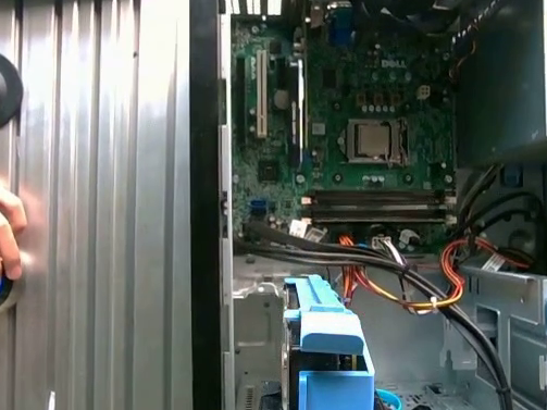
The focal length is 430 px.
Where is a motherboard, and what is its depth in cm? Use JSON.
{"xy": [343, 117], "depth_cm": 44.6}
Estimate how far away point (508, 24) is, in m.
0.36
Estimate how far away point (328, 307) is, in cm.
13.2
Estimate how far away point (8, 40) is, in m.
0.44
